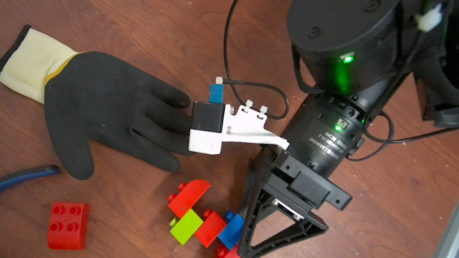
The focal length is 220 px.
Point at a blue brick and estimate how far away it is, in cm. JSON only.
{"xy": [229, 236], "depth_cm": 23.3}
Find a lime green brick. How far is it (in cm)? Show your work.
Pixel: (183, 229)
Endpoints: (174, 236), (197, 215)
Size in pixels = √((197 − 174)² + (236 − 215)²) = 31 px
Real size ≈ 3.2 cm
Depth = focal length × real size / size in pixels = 220 × 3.2 / 31 = 22.7 cm
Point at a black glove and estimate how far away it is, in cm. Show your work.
Pixel: (108, 102)
Endpoints: (65, 167), (120, 59)
Size in pixels = √((120 − 65)² + (167 − 59)²) = 121 px
Real size ≈ 14.3 cm
Depth = focal length × real size / size in pixels = 220 × 14.3 / 121 = 26.0 cm
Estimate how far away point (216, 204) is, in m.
0.271
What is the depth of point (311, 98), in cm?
19.6
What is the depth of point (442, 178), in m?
0.317
